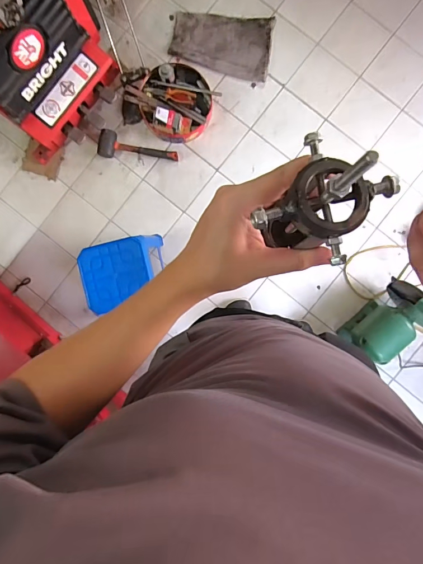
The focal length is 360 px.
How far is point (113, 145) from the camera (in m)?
1.278
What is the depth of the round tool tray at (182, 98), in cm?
128.4
